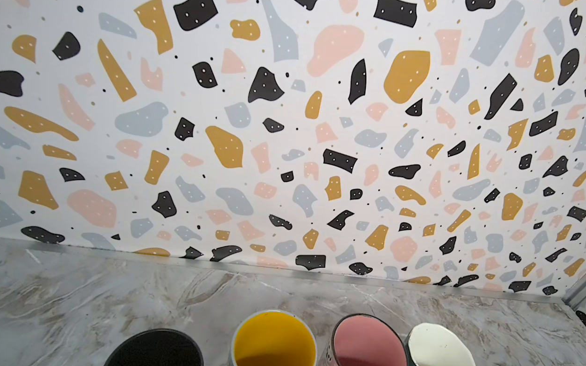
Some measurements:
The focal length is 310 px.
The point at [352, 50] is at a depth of 15.7 in.
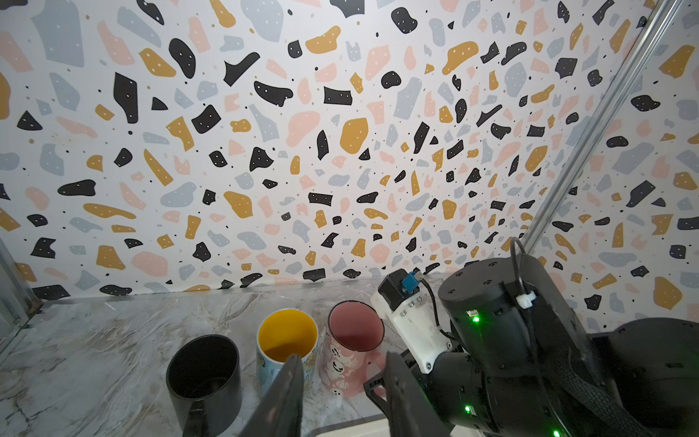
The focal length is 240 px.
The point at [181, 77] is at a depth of 14.1 in.
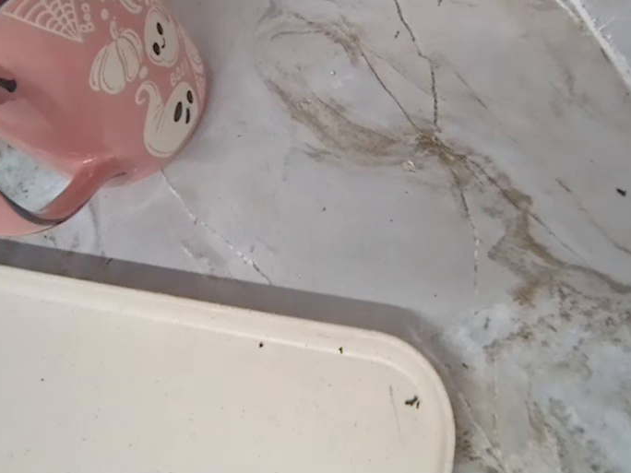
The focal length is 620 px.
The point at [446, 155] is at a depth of 10.7 in.
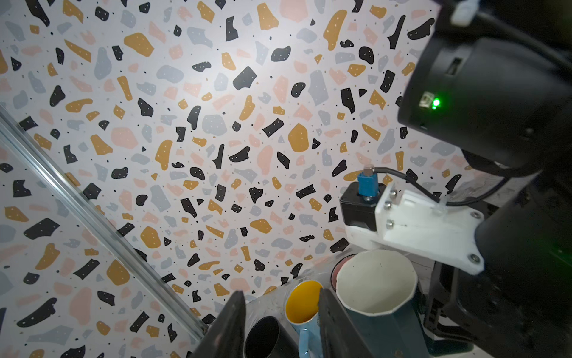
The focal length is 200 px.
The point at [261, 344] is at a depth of 16.2 in.
